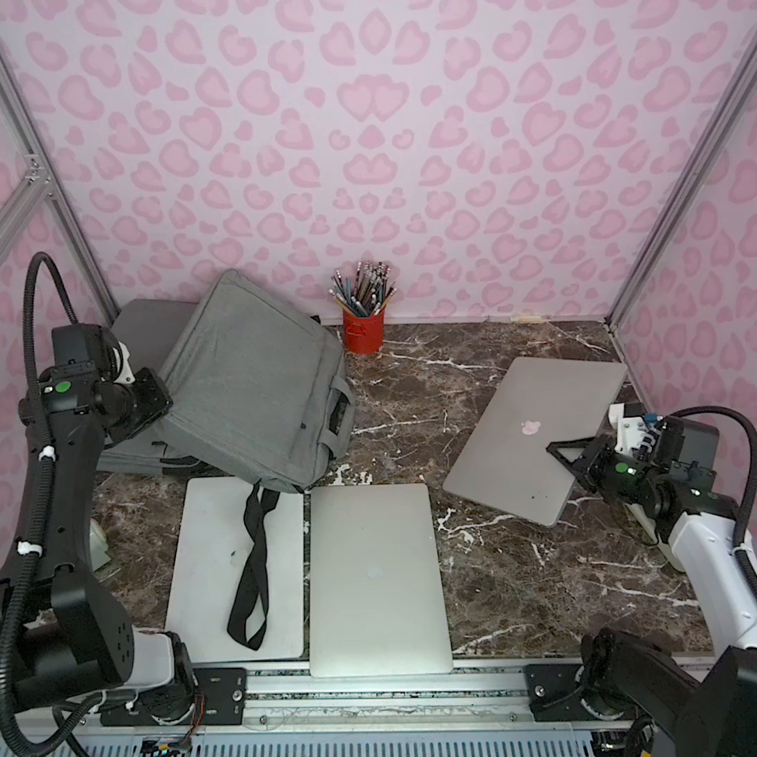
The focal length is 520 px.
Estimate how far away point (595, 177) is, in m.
0.994
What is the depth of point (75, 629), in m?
0.410
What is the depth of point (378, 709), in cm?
74.1
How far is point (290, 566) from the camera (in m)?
0.865
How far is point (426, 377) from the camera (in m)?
1.134
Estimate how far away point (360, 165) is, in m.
0.987
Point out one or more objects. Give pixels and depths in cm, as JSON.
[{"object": "red pencil cup", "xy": [363, 334], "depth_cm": 112.2}, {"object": "bundle of pencils", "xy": [364, 295], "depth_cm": 111.3}]
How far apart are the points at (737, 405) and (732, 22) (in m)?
0.613
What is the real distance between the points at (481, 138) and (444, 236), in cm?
21.0
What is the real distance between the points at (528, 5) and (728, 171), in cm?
46.2
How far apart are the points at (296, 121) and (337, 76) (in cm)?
10.5
